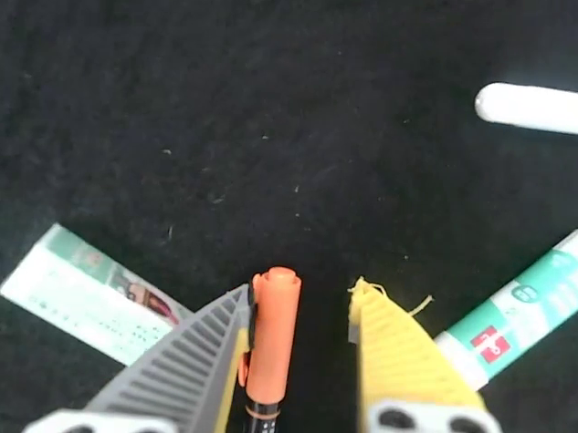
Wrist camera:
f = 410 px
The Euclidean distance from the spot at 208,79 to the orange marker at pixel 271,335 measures 8 centimeters.
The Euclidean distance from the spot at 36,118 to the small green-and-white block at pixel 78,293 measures 5 centimeters.
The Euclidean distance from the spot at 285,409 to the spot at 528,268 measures 11 centimeters.
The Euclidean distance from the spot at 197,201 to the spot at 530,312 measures 12 centimeters.
